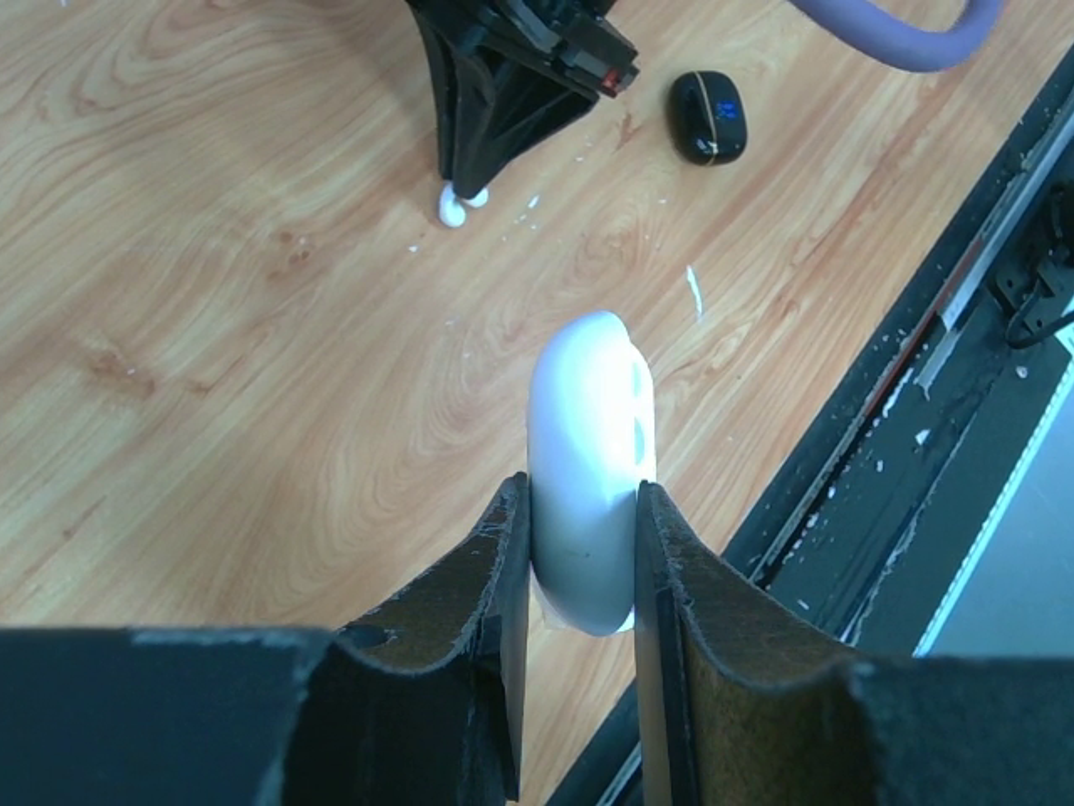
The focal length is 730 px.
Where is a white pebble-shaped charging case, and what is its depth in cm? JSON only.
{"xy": [593, 385], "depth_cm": 14.0}
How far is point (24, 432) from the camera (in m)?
0.290
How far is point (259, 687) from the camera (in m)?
0.033
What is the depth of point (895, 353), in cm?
48.6
